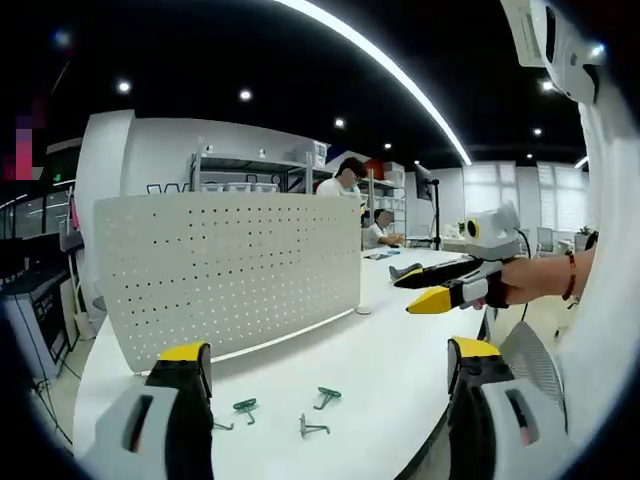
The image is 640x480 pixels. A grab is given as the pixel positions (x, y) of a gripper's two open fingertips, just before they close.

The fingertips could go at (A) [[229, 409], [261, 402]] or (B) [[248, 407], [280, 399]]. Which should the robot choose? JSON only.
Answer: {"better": "A", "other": "finger_hits_object"}

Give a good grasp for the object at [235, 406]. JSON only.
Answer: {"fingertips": [[231, 410], [260, 402]]}

